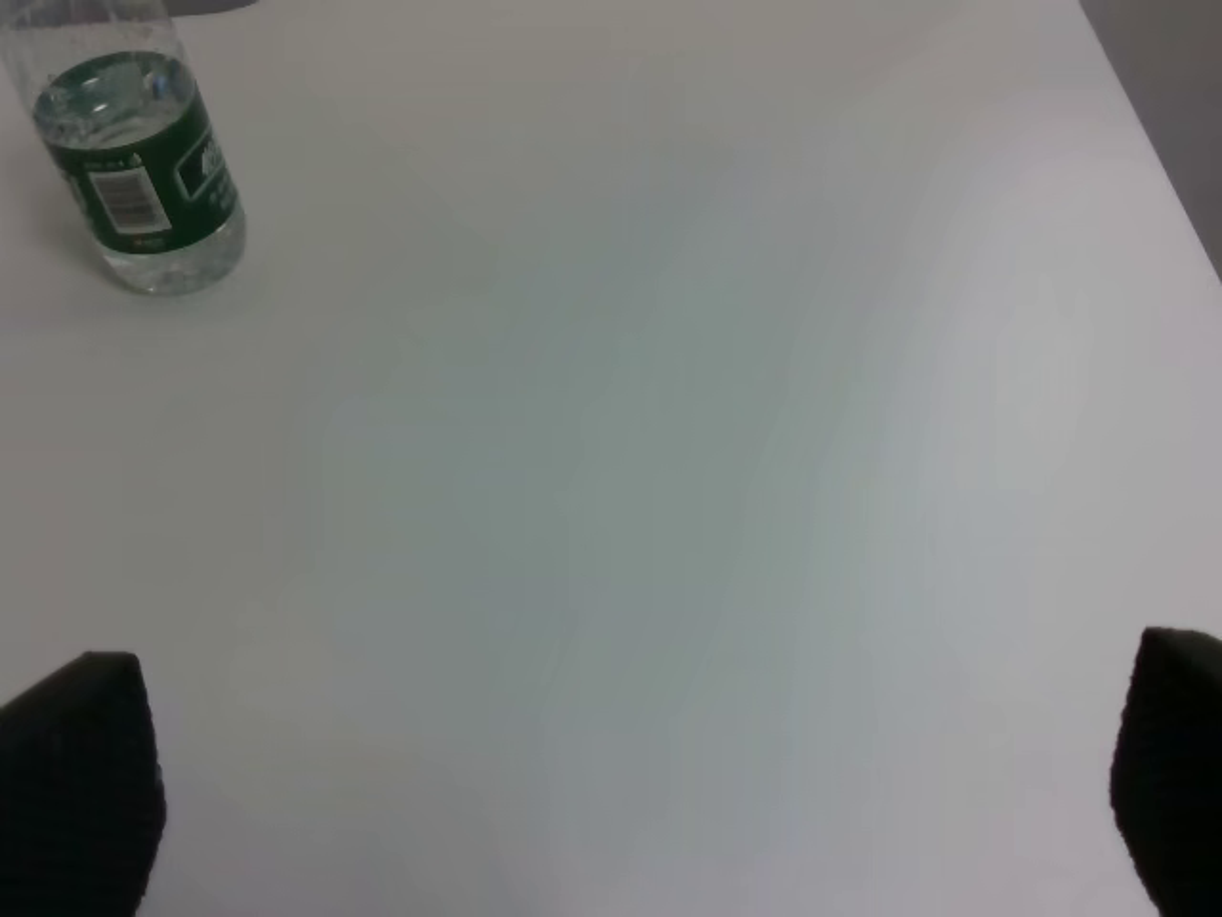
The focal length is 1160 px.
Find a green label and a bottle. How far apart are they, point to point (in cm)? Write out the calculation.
Green label: pixel (159, 191), depth ≈ 44.1 cm
Bottle: pixel (100, 71), depth ≈ 40.8 cm
Difference in the image plane ≈ 3.5 cm
Depth difference = 44.1 − 40.8 = 3.3 cm
Distance = √(difference in the image plane² + depth difference²) = √(3.5² + 3.3²) = 4.8 cm
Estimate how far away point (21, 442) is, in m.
0.42
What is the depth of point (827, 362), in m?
0.45
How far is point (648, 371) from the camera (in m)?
0.44
